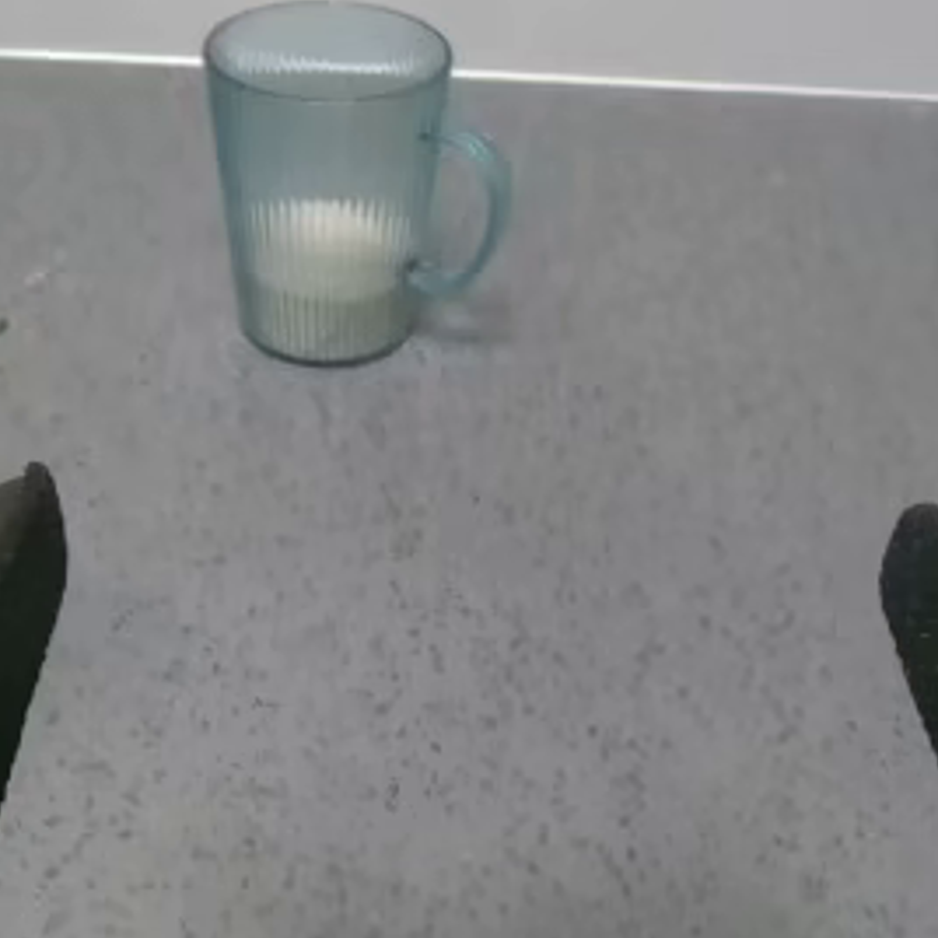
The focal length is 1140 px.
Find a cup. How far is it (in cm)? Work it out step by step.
Pixel: (281, 54)
Edge pixels: (342, 3), (388, 350)
Size in the image = sqrt((388 - 342)^2 + (350 - 3)^2) = 350 px
Real size: about 12.9 cm
Depth = focal length * real size / size in the image = 1140 * 12.9 / 350 = 42.0 cm
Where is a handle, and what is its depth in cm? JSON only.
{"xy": [442, 285], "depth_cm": 44.1}
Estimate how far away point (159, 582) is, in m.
0.360
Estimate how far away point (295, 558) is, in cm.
36.9
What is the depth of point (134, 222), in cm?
50.9
